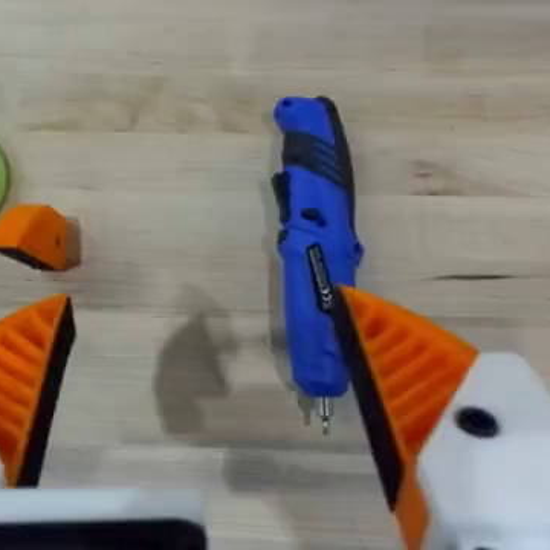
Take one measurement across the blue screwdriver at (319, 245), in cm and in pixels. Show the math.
Actual span ≈ 20.0 cm
Edges: (306, 98), (334, 398)
Span in the image = √((334 - 306)² + (398 - 98)²) = 301 px
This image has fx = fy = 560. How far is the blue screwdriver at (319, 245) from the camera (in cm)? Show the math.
Distance from the camera = focal length × actual span / span in the image = 560 × 20.0 / 301 = 37.2 cm
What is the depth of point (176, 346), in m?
0.395
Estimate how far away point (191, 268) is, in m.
0.404
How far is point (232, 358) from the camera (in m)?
0.391
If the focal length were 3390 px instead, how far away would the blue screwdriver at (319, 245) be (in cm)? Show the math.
Distance from the camera = focal length × actual span / span in the image = 3390 × 20.0 / 301 = 225.2 cm
